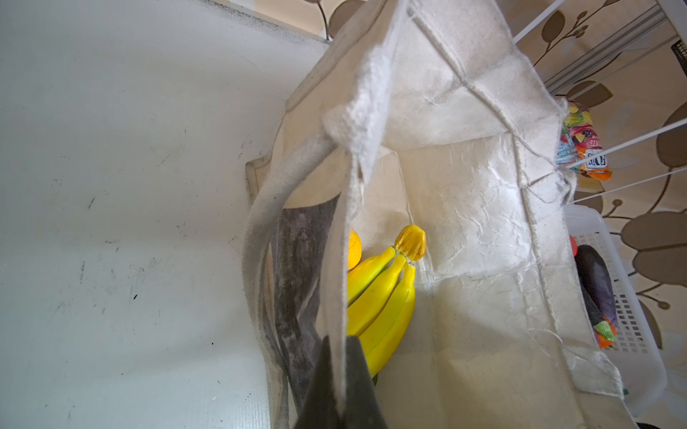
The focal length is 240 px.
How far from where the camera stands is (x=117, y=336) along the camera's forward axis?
23.7cm

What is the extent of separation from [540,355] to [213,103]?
496 millimetres

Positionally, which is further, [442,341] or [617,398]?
[442,341]

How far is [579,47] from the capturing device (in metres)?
0.607

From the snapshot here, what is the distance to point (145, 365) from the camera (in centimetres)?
23.9

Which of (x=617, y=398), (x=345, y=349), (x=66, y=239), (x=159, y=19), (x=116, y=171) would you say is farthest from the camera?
(x=159, y=19)

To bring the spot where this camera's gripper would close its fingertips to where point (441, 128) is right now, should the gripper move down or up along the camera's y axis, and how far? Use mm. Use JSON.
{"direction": "up", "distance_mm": 134}

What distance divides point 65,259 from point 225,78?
0.297m

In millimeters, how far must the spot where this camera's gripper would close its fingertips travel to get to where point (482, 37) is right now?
171

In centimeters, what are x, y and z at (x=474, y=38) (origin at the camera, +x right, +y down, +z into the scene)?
(7.5, -9.4, 13.3)

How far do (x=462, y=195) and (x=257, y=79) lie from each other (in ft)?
1.193

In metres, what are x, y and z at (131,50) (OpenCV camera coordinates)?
(-0.282, -0.215, 0.327)

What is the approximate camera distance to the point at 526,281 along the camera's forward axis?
0.261 meters

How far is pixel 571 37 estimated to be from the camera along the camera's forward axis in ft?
1.909

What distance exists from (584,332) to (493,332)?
0.077 m

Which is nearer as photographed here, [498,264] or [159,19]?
[498,264]

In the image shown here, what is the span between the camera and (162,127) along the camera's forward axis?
1.025 ft

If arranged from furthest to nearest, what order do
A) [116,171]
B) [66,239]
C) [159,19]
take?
[159,19] → [116,171] → [66,239]

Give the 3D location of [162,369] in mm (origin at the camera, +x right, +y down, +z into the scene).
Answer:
(-180, 143, 244)

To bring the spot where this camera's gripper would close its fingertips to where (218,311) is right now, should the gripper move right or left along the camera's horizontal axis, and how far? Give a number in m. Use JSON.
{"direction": "left", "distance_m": 0.140}

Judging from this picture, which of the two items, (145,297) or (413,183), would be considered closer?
(145,297)

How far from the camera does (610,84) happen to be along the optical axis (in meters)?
0.639

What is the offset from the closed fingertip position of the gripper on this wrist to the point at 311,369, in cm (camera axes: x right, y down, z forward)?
(-1.8, 4.6, 7.1)

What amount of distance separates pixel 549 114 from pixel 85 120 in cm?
46.7

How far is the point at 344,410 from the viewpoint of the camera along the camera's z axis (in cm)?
6.2

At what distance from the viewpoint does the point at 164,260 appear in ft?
0.890

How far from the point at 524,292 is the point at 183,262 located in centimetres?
38.4
